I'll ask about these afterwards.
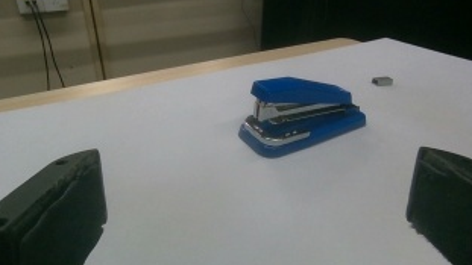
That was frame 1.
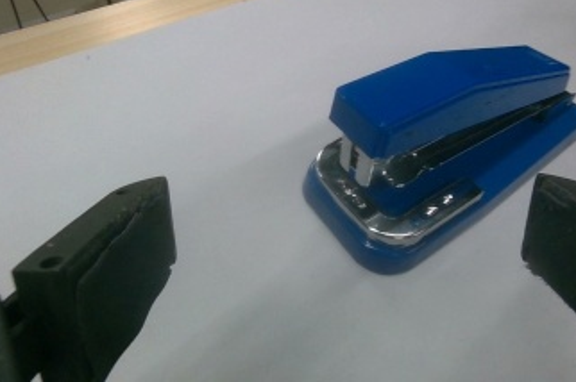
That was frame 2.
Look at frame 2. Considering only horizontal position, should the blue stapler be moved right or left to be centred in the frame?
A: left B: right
A
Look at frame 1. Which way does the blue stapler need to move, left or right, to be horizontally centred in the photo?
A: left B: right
A
